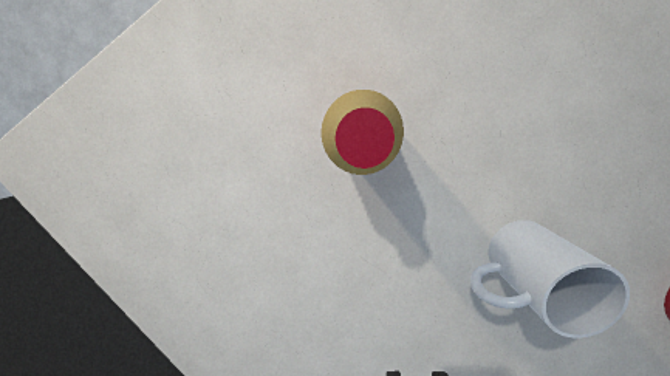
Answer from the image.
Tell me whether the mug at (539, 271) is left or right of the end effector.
right

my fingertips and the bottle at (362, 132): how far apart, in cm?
around 11.6 cm

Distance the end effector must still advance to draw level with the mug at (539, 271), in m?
around 0.141 m

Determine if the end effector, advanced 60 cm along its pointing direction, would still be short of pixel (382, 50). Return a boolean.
false

